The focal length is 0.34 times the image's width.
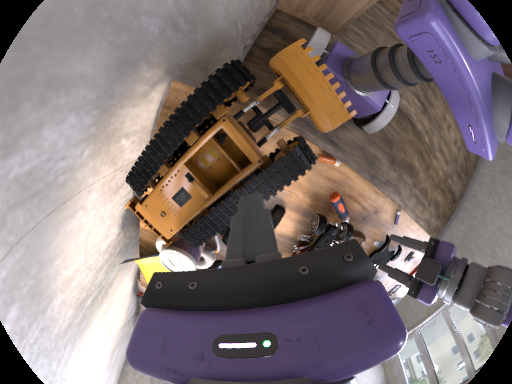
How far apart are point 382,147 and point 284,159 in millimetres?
1268

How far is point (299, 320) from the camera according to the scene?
0.039 metres

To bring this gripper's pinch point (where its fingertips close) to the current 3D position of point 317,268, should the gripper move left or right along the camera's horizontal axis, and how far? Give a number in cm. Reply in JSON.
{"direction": "right", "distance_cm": 2.4}

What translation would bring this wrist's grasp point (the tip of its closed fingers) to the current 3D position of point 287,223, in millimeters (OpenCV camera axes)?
(76, 60, 242)

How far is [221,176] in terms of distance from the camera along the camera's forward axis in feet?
0.742

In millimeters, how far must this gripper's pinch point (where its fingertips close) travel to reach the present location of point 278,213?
211

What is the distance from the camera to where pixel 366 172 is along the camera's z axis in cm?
110.2

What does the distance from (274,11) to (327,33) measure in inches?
19.40

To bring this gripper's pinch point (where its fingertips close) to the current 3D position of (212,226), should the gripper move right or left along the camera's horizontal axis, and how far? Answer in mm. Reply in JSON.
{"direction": "left", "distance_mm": 55}

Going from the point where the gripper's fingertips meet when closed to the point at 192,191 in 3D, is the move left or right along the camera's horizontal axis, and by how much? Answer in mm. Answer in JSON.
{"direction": "left", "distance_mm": 79}

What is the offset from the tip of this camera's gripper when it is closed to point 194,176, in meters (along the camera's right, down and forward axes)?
(-0.073, -0.033, 0.048)

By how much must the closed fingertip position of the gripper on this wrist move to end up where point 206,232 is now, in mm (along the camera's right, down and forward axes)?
(-66, 41, 72)

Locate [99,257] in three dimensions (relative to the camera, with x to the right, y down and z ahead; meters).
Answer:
(-0.439, 0.184, 0.317)

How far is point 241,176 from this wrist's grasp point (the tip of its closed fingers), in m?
0.059

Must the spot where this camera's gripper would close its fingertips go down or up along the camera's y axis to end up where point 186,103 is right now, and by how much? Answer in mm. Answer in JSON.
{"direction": "up", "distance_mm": 106}

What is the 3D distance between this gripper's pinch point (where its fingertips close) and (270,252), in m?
0.074

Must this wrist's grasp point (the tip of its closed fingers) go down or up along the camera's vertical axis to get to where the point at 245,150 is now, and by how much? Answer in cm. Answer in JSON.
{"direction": "up", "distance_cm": 6.0}

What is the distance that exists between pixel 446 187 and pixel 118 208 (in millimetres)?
2701

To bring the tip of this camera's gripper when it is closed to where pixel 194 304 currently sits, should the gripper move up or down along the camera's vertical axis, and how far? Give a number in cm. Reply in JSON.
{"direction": "down", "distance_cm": 2.6}

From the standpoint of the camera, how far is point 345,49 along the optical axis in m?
0.484
